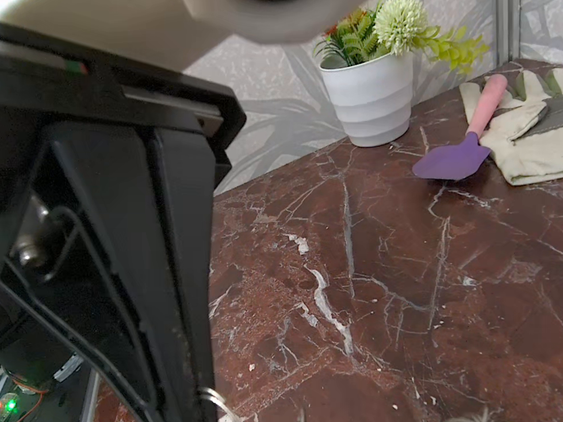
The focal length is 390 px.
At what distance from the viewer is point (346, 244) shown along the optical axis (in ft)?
1.37

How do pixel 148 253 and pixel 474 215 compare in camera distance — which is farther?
pixel 474 215

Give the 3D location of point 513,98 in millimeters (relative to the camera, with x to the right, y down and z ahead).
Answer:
(317, -142, 531)

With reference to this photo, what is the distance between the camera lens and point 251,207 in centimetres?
56.2

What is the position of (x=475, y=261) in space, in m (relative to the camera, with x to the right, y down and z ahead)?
(0.171, 0.043, 0.333)

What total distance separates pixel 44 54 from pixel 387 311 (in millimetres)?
290

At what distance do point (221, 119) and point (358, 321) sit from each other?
23.1 centimetres

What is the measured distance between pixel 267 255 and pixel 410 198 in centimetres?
17.6

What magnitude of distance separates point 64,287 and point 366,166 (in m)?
0.47

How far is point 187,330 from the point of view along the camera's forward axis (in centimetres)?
10.1

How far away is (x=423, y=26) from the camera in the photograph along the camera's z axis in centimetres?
47.5

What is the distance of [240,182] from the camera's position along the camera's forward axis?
717 millimetres

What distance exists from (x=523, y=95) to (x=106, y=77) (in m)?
0.57

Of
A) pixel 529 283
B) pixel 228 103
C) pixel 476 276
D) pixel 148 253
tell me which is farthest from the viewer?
pixel 476 276

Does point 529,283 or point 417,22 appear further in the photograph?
point 417,22

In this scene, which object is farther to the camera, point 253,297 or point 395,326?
point 253,297

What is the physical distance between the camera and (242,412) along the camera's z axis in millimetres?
291

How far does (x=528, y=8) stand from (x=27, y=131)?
2.612 feet

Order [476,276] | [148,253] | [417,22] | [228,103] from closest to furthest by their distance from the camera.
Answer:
[148,253], [228,103], [476,276], [417,22]

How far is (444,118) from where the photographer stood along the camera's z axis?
0.57 meters

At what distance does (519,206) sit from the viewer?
14.55 inches

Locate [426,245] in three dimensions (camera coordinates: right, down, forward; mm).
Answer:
(142, 33, 371)

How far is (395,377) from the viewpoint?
0.886ft
